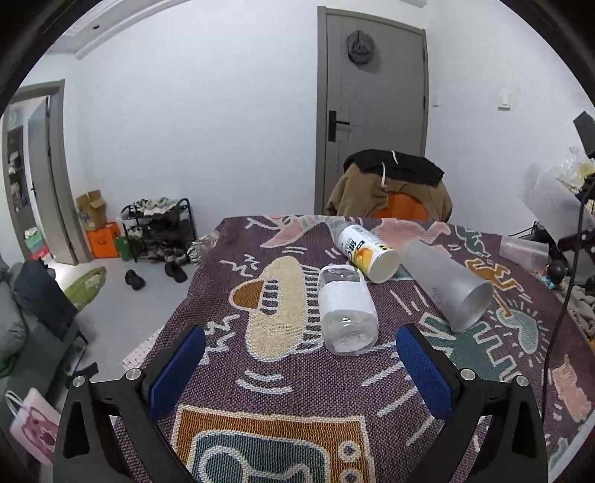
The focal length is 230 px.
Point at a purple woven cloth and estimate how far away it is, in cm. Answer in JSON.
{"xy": [269, 406], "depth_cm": 18.7}
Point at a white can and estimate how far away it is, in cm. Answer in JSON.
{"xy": [362, 247], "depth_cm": 36.0}
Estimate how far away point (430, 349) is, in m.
0.082
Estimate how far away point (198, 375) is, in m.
0.209
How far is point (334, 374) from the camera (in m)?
0.222
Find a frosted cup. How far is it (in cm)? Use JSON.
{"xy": [461, 295], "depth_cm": 23.4}
